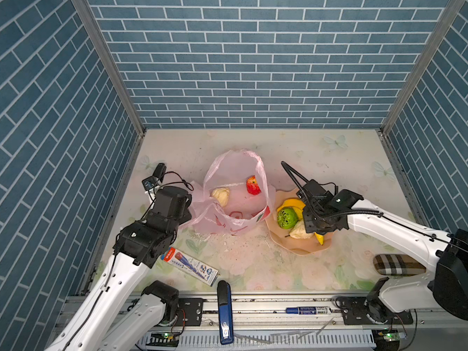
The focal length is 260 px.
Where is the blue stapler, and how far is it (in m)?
(225, 316), 0.713 m
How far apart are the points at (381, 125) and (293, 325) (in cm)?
97.2
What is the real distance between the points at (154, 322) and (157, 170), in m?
0.571
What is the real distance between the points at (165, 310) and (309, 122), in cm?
95.0
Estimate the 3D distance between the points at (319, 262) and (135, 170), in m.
0.810
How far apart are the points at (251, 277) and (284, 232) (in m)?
0.181
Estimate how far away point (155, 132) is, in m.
1.222
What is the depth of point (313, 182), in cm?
67.9
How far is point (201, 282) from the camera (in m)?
0.802
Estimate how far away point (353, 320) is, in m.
0.740
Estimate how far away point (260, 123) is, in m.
1.260
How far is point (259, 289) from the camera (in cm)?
79.6
